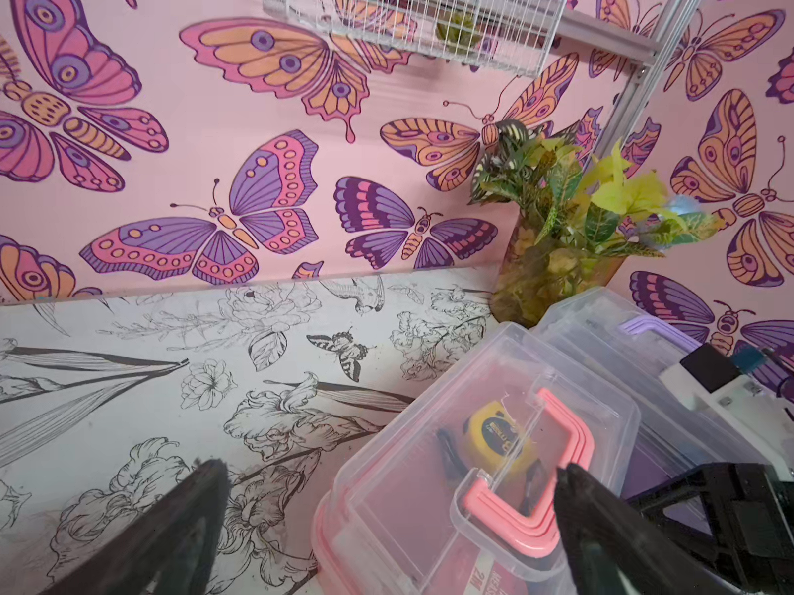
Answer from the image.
| delta to the pink handle located at x=532, y=534 (gripper frame) | Right by 3 inches, down by 5 inches, forward by 2 inches. |
| the purple handle located at x=644, y=323 L/R of the gripper | Right. |
| end effector approach offset of the purple handle located at x=644, y=323 | 11 inches. |
